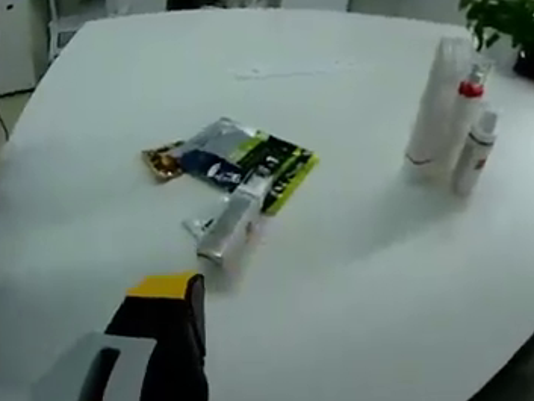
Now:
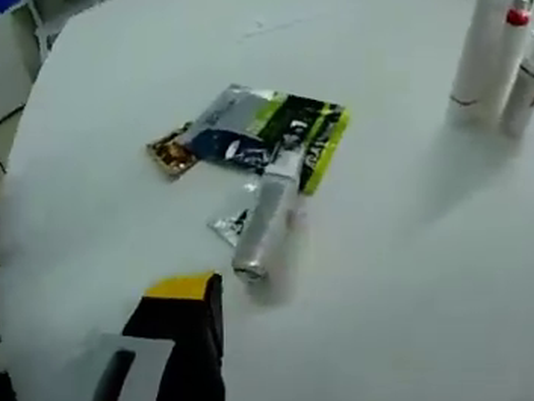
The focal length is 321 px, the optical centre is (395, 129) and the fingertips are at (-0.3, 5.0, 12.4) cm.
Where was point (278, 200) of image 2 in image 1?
[243, 211]
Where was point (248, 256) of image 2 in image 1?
[212, 246]
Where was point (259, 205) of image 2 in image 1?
[226, 212]
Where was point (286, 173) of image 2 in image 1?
[254, 193]
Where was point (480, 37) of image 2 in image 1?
[433, 104]
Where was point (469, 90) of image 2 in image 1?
[422, 150]
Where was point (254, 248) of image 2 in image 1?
[218, 242]
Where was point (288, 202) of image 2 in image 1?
[251, 215]
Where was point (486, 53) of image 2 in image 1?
[439, 119]
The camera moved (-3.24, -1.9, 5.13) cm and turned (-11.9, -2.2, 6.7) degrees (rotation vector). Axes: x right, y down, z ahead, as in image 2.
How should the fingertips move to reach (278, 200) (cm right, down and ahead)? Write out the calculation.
Match in image 1: (243, 211)
Lens distortion: too large to triangulate
Depth ≈ 21.6 cm
Right of the camera ≈ -8.4 cm
Down from the camera ≈ 5.1 cm
From the fingertips = (right, down, depth) - fingertips = (-8.4, 5.1, 21.6) - (-0.3, 5.0, 12.4) = (-8.1, 0.1, 9.2) cm
Between the fingers? no
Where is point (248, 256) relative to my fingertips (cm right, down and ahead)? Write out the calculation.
Match in image 1: (212, 246)
Lens distortion: too large to triangulate
Depth ≈ 17.8 cm
Right of the camera ≈ -9.4 cm
Down from the camera ≈ 8.1 cm
From the fingertips = (right, down, depth) - fingertips = (-9.4, 8.1, 17.8) - (-0.3, 5.0, 12.4) = (-9.1, 3.1, 5.4) cm
Between the fingers? no
